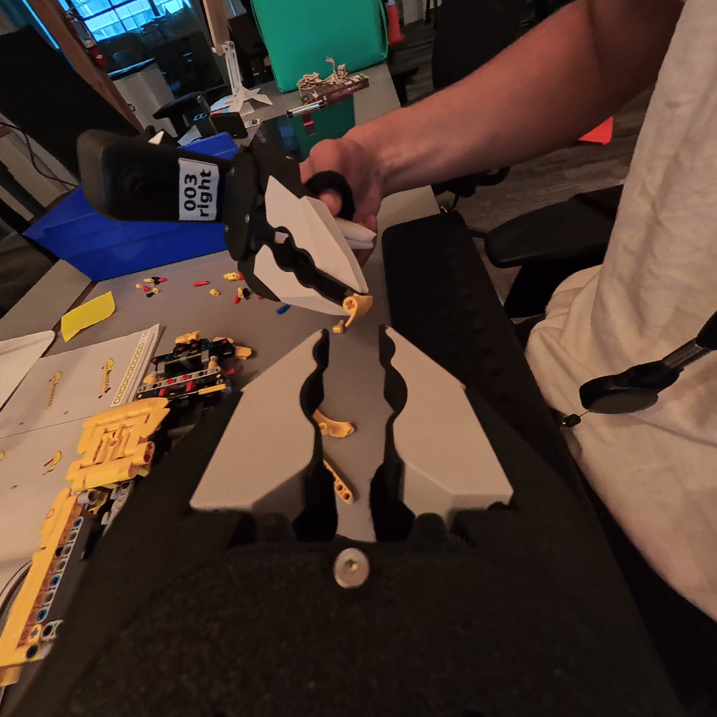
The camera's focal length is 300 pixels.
### Which is nearest the camera out of the surface at x=347, y=16 and the grey table near x=271, y=326?
grey table near x=271, y=326

### How much is the distance from the grey table near x=271, y=326 to the instruction sheet near x=77, y=372 (inches)?
10

### Give an estimate of the distance between the surface at x=373, y=489 and the surface at x=590, y=1. Use inches.
16

### Between the instruction sheet near x=77, y=372 and the surface at x=590, y=1, which is nearer the lens?
surface at x=590, y=1

### From where this photo was taken, how far away is the surface at x=202, y=65 (inches)?
187

### the depth at the surface at x=304, y=521 (inches)?
8

### Can you tell how far the surface at x=245, y=238 is from the camera (inches)?
8

### Estimate, in the real 3D scene, the distance from the surface at x=245, y=238 to the surface at x=304, y=521. Use inches.
8

